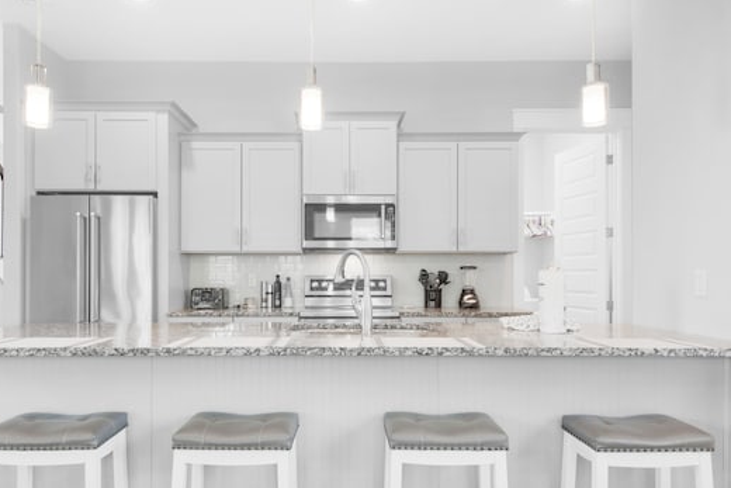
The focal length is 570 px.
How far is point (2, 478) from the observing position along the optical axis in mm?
2228

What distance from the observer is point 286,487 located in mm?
1872

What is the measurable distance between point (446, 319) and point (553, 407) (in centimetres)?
187

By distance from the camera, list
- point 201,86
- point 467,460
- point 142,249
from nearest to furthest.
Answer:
point 467,460 < point 142,249 < point 201,86

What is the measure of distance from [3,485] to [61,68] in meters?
3.39

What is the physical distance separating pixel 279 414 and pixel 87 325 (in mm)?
1187

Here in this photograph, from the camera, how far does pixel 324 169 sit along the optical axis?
436 centimetres

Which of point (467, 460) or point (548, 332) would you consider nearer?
point (467, 460)

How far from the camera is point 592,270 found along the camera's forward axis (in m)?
5.02

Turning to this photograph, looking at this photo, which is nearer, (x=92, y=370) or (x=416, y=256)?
(x=92, y=370)

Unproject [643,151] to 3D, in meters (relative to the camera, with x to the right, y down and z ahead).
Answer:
(1.38, -0.46, 2.95)

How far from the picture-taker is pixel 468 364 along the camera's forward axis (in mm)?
2333

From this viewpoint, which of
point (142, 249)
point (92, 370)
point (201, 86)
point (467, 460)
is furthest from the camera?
point (201, 86)

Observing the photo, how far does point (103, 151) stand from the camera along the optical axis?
4074mm

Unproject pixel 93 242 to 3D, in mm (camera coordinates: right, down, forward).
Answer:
(-1847, -10, 3814)

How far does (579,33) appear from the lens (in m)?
4.16

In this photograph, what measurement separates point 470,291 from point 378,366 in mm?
2372

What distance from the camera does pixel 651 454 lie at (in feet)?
6.34

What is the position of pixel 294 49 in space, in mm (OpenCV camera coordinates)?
(-546, -1482, 4420)

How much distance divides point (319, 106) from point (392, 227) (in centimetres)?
214

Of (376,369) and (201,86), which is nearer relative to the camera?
(376,369)

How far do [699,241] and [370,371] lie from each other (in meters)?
1.52

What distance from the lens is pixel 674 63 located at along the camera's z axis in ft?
8.84
